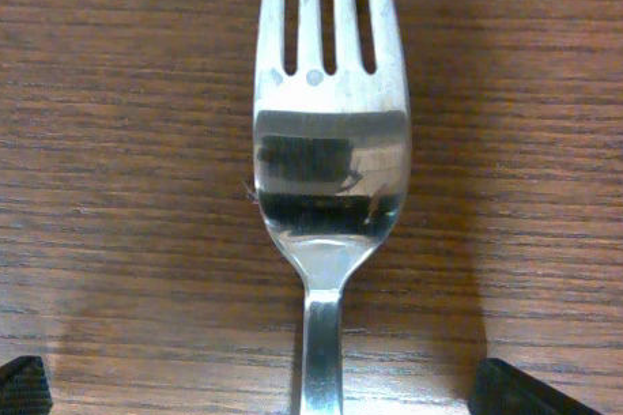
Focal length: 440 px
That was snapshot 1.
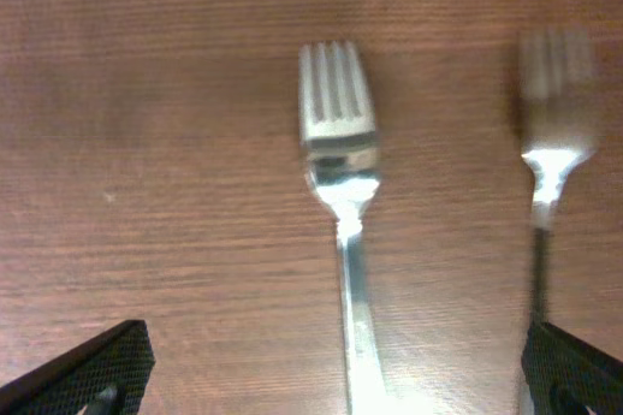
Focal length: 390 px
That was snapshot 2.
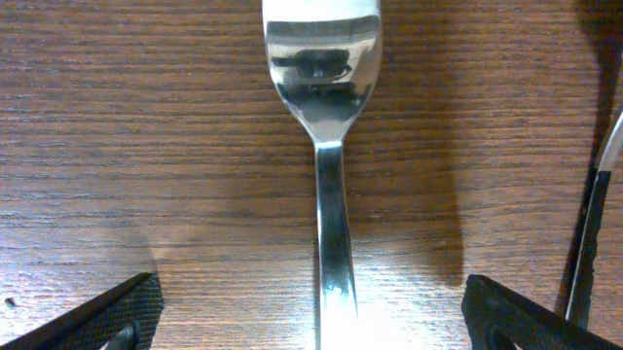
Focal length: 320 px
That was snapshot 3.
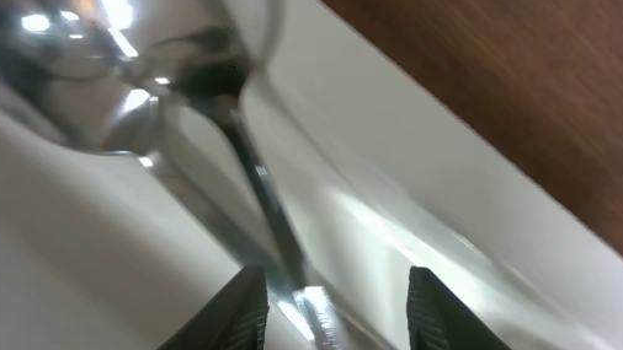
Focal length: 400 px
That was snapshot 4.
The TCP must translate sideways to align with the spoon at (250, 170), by 3 centimetres left.
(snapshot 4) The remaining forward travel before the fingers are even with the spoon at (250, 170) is 5 centimetres.
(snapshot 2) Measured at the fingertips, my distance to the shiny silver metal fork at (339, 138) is 8 centimetres.
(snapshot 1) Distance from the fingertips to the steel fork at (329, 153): 5 centimetres.
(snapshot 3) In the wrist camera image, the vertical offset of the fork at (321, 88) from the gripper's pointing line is 6 centimetres up.
